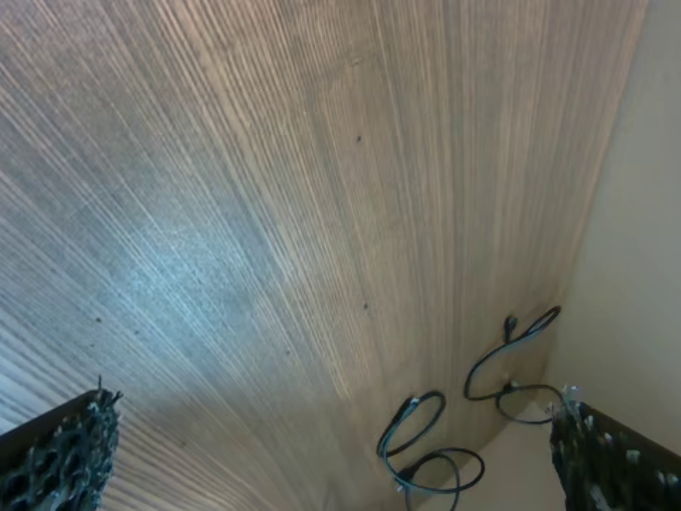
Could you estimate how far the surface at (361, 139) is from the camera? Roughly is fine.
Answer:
I'd say 28 centimeters.
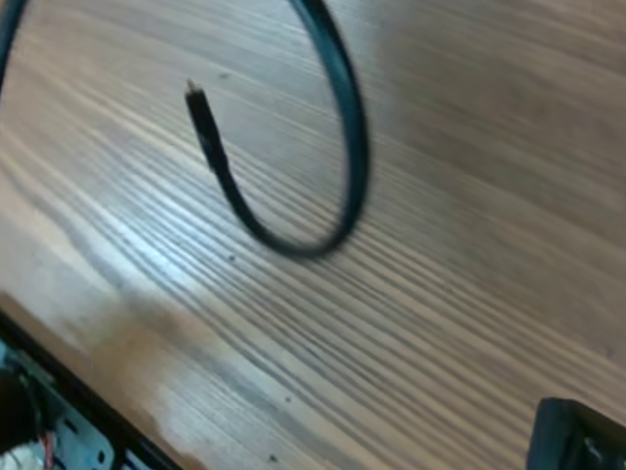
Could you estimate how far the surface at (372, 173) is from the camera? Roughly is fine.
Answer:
I'd say 31 centimeters.
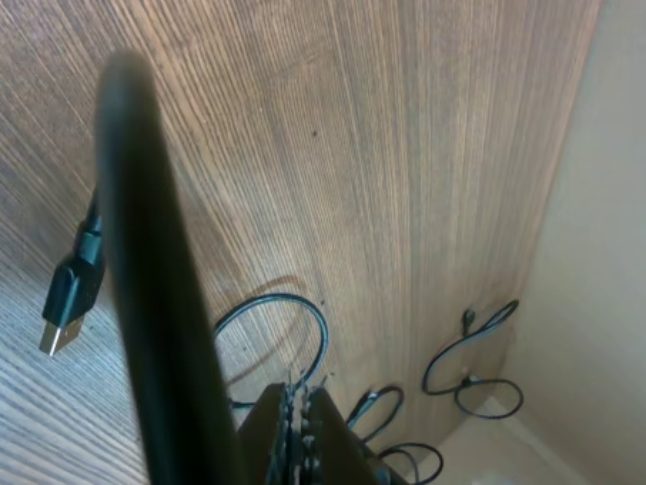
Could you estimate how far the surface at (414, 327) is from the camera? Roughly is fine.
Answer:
I'd say 54 centimeters.
